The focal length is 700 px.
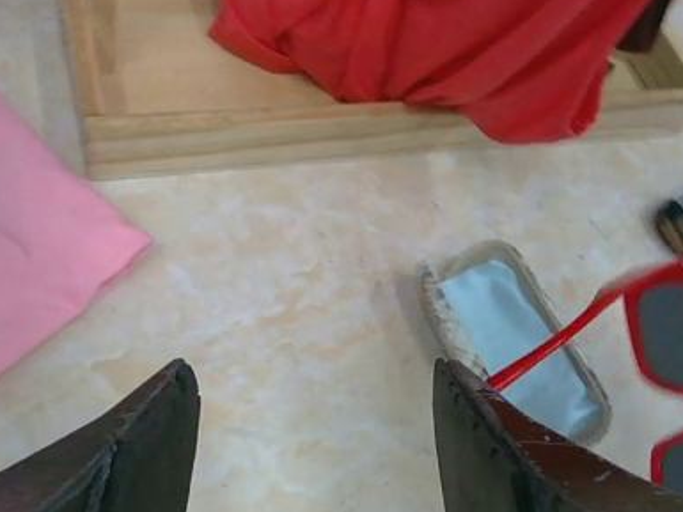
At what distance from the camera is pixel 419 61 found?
1.683ft

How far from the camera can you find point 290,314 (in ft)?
1.573

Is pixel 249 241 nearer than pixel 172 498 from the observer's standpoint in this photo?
No

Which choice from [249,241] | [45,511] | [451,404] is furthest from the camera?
[249,241]

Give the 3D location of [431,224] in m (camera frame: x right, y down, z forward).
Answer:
(0.071, -0.025, 0.557)

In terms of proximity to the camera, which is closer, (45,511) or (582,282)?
(45,511)

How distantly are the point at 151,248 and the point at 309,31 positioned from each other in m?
0.211

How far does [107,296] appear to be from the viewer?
445mm

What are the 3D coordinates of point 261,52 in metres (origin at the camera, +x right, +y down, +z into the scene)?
(-0.065, -0.163, 0.562)

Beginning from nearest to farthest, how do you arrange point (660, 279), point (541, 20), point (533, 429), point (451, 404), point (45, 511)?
1. point (45, 511)
2. point (533, 429)
3. point (451, 404)
4. point (660, 279)
5. point (541, 20)

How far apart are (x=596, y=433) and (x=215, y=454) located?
0.816 feet

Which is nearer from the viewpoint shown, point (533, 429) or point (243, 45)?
point (533, 429)

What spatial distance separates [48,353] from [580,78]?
0.367 m

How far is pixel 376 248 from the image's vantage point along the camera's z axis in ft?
1.735

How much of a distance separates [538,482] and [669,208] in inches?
23.35

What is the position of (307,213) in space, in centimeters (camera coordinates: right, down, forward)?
(-2.6, -3.2, 52.7)

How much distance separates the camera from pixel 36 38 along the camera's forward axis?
1.753 ft

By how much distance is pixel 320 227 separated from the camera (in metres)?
0.523

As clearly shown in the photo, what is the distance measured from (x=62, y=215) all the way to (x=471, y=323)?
0.947 ft

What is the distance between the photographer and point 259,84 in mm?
573

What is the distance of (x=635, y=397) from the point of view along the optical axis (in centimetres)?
53.0

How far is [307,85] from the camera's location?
0.586 meters

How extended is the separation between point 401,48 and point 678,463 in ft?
1.152
